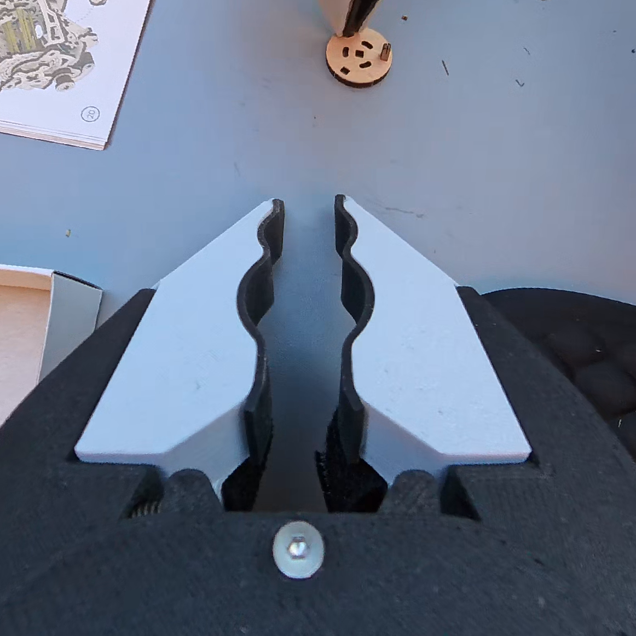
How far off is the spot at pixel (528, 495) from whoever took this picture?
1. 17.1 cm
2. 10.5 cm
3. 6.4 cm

3. 6.4 cm

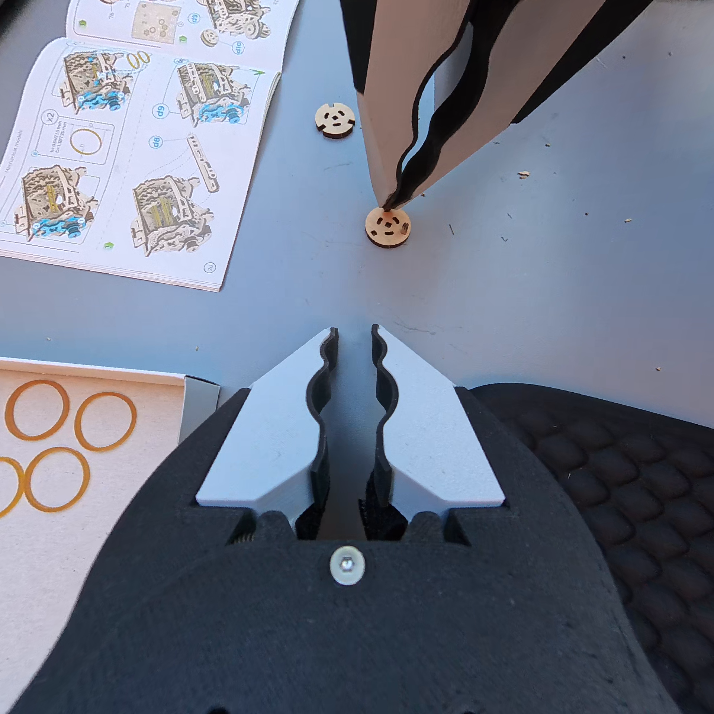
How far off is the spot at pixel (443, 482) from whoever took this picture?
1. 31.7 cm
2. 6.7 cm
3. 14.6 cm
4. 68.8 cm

2. 6.7 cm

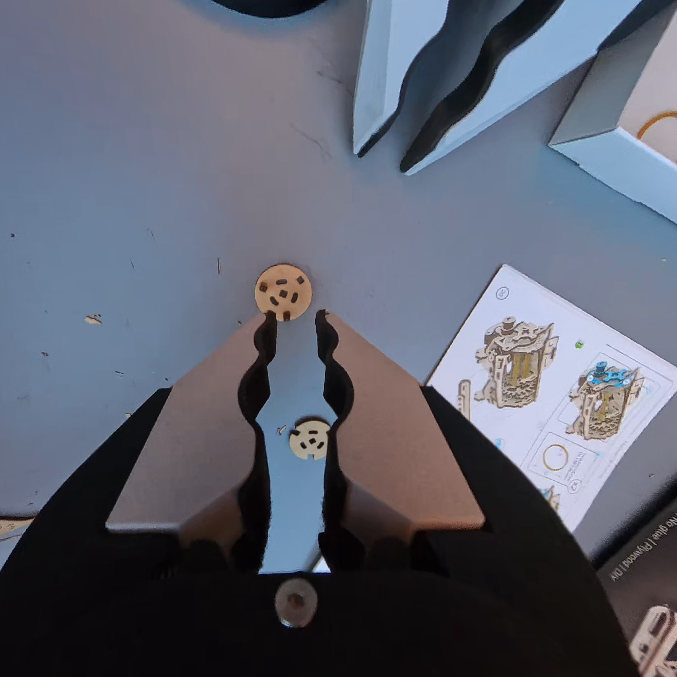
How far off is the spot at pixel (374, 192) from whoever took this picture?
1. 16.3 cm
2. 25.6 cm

1. 16.3 cm

